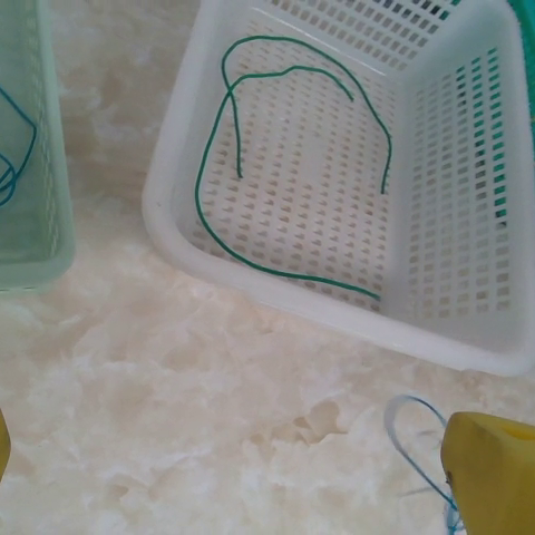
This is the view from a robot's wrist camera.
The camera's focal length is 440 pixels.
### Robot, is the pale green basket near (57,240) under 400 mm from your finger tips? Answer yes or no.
yes

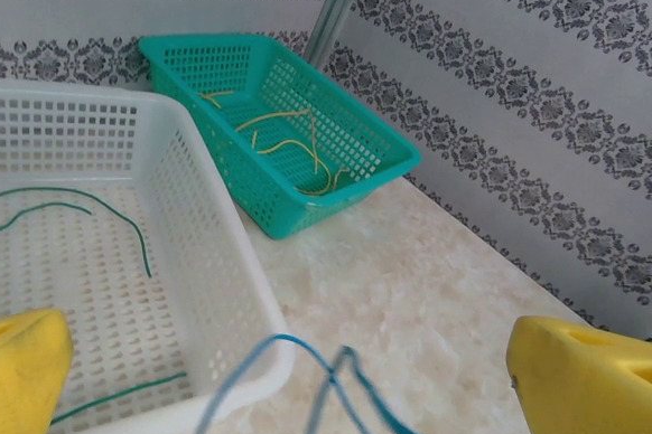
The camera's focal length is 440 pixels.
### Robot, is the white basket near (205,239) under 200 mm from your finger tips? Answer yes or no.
no

